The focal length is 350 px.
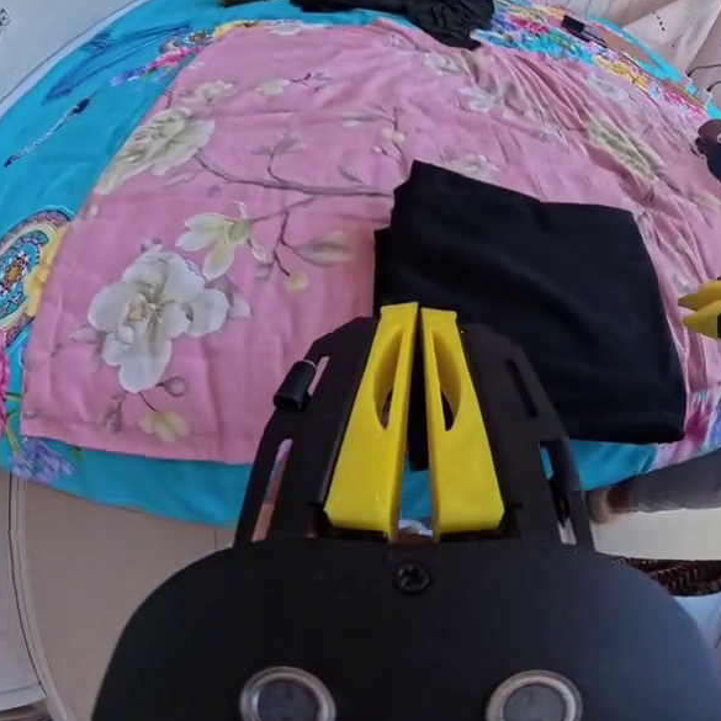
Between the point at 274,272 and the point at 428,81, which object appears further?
the point at 428,81

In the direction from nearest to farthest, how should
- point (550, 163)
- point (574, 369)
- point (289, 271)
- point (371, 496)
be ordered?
point (371, 496), point (574, 369), point (289, 271), point (550, 163)

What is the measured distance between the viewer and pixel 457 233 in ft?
0.971

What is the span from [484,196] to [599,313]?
0.166 m

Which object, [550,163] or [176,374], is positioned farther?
[550,163]

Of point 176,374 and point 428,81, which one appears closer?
point 176,374

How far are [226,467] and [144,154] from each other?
402mm

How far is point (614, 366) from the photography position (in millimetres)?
256

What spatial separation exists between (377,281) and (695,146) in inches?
35.50

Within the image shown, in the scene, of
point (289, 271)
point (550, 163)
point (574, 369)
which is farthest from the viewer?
point (550, 163)

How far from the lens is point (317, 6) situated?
0.620m

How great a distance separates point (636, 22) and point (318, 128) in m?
2.211

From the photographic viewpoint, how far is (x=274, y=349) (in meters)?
0.282

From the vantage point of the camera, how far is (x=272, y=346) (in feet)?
0.928

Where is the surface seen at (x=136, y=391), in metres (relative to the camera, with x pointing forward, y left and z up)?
(0.267, 0.190, -0.031)

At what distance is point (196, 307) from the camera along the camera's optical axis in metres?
0.286

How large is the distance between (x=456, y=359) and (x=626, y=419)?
0.829 ft

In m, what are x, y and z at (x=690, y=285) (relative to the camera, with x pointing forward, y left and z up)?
(0.311, -0.428, 0.083)

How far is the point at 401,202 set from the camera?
31.1cm

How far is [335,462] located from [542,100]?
727 mm

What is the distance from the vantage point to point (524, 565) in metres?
0.049

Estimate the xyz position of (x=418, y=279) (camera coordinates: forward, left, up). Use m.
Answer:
(0.287, -0.049, 0.069)

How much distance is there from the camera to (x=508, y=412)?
80 mm
